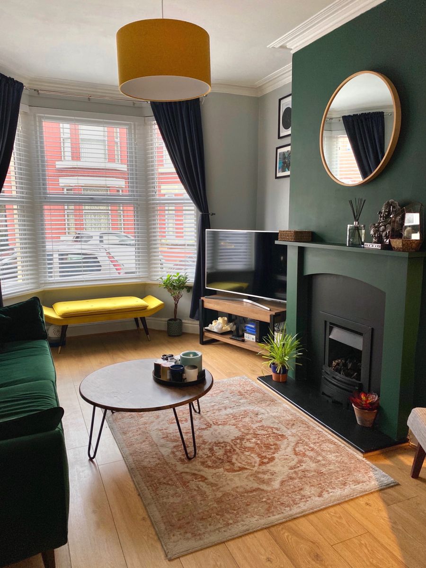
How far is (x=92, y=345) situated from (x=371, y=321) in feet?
9.64

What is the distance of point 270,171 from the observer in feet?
14.9

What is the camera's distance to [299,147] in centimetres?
331

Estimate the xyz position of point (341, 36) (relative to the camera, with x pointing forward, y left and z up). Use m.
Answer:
(2.81, -0.85, 1.64)

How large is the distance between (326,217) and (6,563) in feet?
8.72

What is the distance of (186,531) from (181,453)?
60cm

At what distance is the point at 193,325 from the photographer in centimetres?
491

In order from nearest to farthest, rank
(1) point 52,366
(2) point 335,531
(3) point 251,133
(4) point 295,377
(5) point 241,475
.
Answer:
(2) point 335,531
(5) point 241,475
(1) point 52,366
(4) point 295,377
(3) point 251,133

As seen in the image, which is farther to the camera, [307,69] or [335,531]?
[307,69]

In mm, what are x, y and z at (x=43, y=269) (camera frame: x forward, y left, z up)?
(4570, 1821, 160)

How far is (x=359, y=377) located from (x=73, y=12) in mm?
3154

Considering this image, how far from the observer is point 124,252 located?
488 cm

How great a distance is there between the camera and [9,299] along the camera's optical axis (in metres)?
4.23

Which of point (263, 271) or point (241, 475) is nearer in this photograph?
point (241, 475)

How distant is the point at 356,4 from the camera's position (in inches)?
103

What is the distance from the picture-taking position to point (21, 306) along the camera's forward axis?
10.4 ft

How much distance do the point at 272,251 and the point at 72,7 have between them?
2358 millimetres

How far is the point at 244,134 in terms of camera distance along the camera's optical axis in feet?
15.4

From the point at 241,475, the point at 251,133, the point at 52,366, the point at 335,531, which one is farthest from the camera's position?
the point at 251,133

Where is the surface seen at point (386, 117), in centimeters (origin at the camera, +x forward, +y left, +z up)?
(249, -101, 98)

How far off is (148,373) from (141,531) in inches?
35.7

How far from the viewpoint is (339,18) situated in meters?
2.77

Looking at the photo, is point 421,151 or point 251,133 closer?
point 421,151
